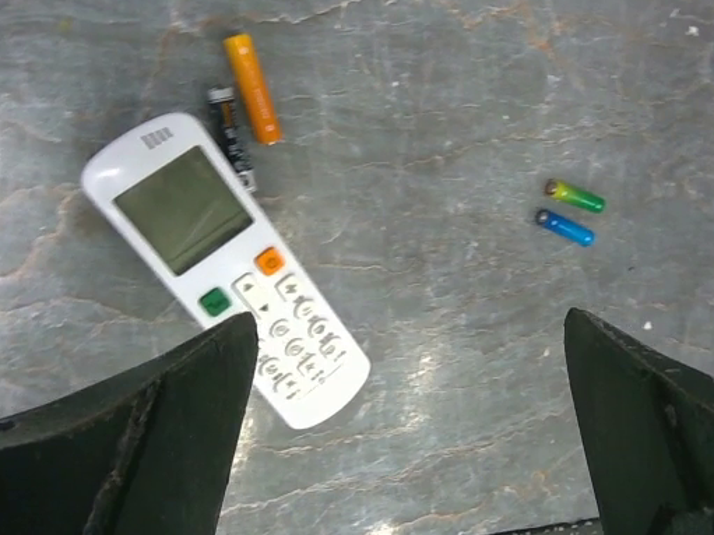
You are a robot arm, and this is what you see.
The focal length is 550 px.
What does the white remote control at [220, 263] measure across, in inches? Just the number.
1.8
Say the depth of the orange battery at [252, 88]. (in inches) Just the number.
8.6
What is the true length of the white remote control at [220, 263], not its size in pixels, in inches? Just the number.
5.7
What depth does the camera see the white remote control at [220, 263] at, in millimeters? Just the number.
212
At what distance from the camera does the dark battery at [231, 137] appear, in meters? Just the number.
0.217
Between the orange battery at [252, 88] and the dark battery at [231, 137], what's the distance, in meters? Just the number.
0.021
